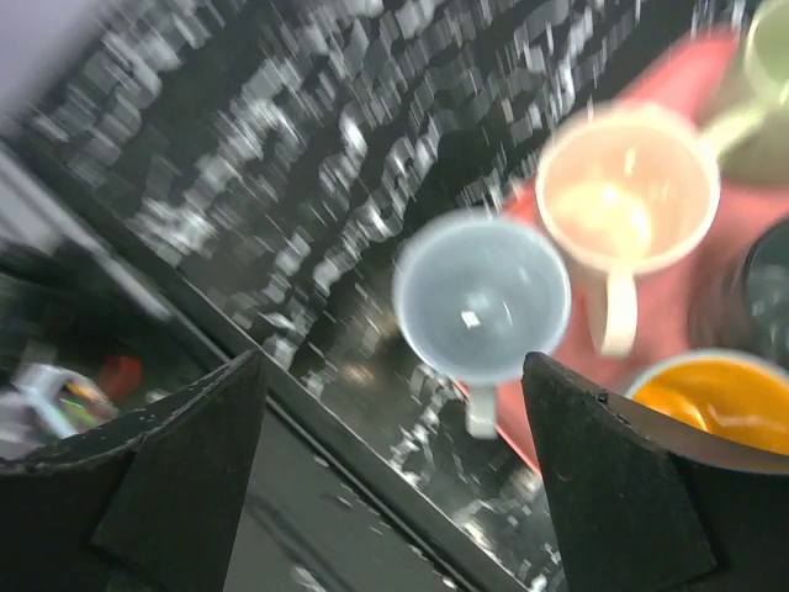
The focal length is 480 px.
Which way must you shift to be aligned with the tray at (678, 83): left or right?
Confirmed: right.

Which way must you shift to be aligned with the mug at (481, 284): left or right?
Confirmed: right.

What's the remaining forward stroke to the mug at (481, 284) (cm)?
Something like 10.8 centimetres.

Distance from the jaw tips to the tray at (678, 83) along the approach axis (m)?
0.254 metres ahead.

